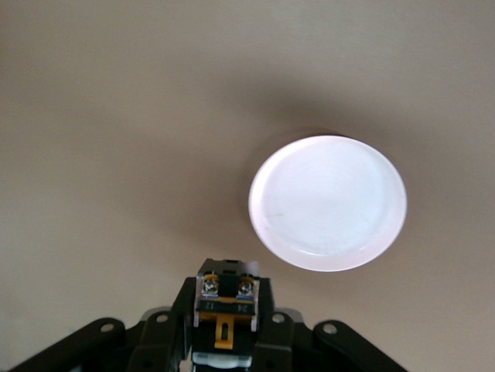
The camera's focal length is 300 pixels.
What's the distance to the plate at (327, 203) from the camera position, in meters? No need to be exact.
0.38 meters
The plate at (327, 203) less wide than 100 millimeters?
no
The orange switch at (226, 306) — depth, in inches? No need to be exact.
5 inches
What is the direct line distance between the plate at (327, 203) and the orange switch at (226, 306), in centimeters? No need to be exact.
28 centimeters
